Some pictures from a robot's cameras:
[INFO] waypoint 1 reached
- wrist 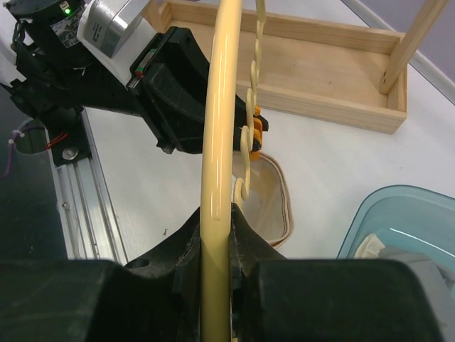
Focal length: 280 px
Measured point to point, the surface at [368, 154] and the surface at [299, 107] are 159 mm apart.
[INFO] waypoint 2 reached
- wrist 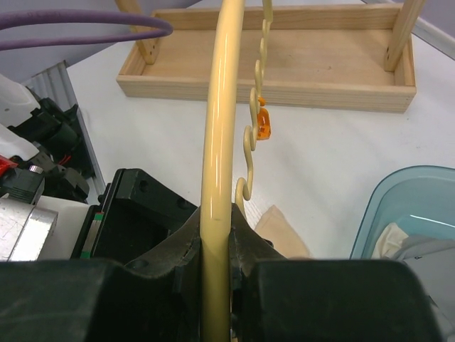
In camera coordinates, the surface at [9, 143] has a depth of 248 mm.
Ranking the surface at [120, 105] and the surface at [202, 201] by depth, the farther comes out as the surface at [120, 105].
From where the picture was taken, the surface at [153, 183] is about 185 mm away.
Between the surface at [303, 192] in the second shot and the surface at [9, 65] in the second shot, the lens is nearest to the surface at [303, 192] in the second shot.
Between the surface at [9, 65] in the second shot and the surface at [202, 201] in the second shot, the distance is 843 mm.
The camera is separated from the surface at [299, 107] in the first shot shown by 554 mm.
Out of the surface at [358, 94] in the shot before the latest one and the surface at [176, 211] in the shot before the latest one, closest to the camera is the surface at [176, 211] in the shot before the latest one.
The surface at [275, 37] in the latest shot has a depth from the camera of 639 mm.
